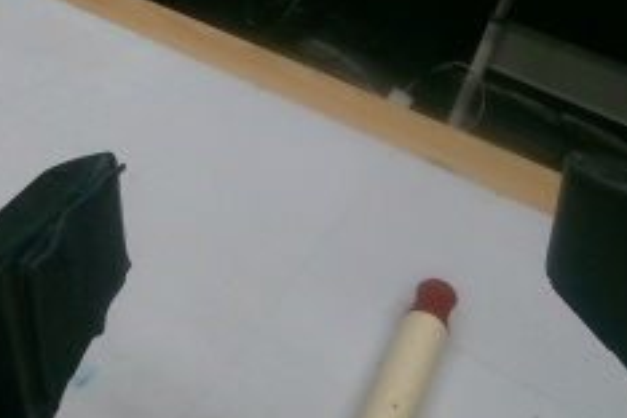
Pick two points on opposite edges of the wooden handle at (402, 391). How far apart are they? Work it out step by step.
Actual span ≈ 2.0 cm
Edge pixels: (375, 379), (419, 398)
Apparent span = √((419 - 375)² + (398 - 379)²) = 48 px
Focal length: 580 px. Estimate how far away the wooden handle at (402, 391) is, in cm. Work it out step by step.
Depth = focal length × actual span / apparent span = 580 × 2.0 / 48 = 24.2 cm
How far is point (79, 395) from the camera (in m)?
0.243
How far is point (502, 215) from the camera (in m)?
0.391
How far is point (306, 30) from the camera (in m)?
1.990
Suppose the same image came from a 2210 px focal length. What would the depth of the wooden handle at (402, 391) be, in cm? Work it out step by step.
Depth = focal length × actual span / apparent span = 2210 × 2.0 / 48 = 92.1 cm
